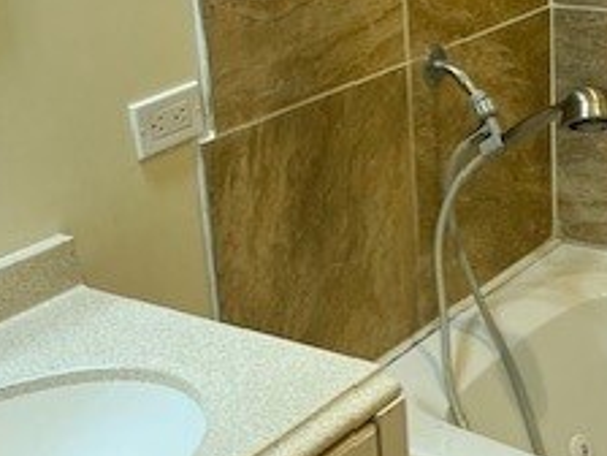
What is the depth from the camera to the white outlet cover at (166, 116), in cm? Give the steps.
Edge pixels: (130, 135), (204, 108)
Actual size parallel to the image plane ≈ 9.9 cm
Apparent size = √((204 - 130)² + (135 - 108)²) = 79 px
Focal length ≈ 1300 px
Depth = focal length · actual size / apparent size = 1300 · 9.9 / 79 = 162.9 cm
